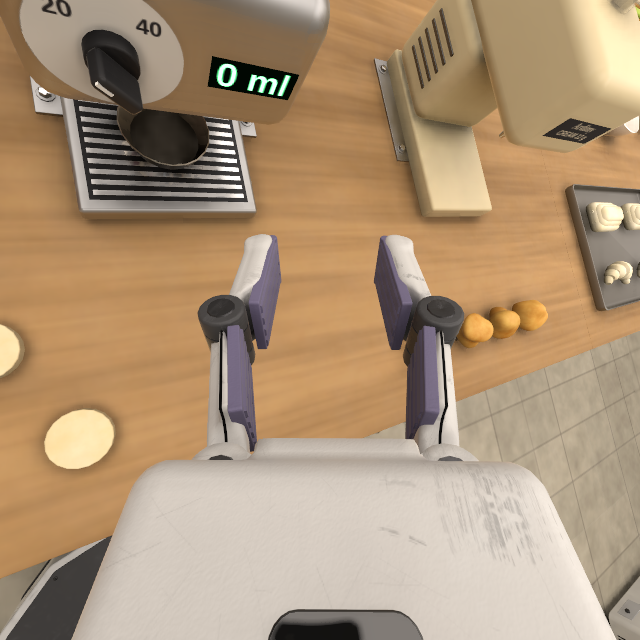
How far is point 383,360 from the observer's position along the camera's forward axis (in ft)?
1.515

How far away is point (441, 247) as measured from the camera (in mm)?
549

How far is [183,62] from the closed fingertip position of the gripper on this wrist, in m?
0.180

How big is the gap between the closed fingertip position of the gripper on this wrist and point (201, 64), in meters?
0.179

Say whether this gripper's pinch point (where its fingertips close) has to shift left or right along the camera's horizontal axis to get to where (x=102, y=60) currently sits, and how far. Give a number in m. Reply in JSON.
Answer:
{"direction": "left", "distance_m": 0.120}

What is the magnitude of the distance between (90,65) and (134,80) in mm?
24

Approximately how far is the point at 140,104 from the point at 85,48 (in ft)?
0.105

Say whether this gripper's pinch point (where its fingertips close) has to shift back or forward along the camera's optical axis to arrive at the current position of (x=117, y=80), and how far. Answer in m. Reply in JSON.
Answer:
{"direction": "forward", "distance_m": 0.044}

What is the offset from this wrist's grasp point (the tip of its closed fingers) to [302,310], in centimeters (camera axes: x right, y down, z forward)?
(-2.6, 0.6, 28.3)

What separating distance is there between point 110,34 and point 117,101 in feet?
0.102

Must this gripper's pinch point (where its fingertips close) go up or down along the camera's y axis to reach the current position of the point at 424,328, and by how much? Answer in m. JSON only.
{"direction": "down", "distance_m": 0.020}

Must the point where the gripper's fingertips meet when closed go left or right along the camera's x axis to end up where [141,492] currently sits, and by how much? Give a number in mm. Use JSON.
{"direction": "left", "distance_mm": 32}

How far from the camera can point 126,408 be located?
31.9 centimetres

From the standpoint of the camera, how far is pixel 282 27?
7.62 inches

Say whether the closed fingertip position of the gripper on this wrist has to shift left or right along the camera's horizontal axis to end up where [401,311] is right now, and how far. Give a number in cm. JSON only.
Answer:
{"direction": "right", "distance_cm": 2.4}

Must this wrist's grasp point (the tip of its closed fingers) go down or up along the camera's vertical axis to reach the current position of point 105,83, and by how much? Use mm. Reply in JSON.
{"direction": "up", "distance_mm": 109}

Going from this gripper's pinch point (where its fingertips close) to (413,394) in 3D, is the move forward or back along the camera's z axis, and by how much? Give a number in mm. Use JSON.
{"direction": "back", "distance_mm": 43}

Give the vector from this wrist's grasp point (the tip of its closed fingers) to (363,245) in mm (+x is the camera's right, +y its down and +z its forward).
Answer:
(61, -92, 342)

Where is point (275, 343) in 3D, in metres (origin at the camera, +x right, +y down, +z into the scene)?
(-0.055, 0.029, 0.395)

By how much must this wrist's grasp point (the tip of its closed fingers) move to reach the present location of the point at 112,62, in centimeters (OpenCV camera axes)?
(-11.9, -12.5, 4.3)
